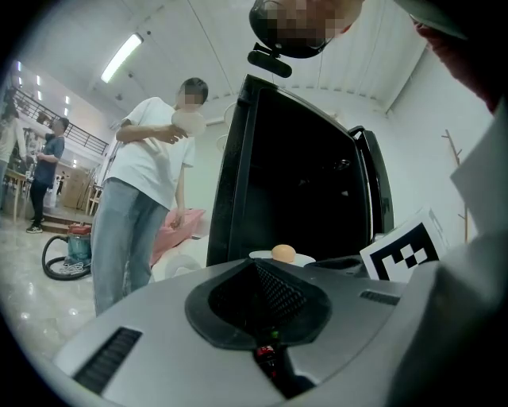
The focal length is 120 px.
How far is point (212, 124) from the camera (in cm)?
201.0
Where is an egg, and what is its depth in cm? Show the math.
Location: (284, 253)
Endpoints: (271, 250), (295, 255)
Apparent size = √((295 − 271)² + (255 − 250)²) = 25 px
Actual size ≈ 5.0 cm
Depth = focal length × actual size / apparent size = 120 × 5.0 / 25 = 24.0 cm
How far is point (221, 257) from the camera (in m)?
0.116
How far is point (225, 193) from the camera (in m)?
0.121
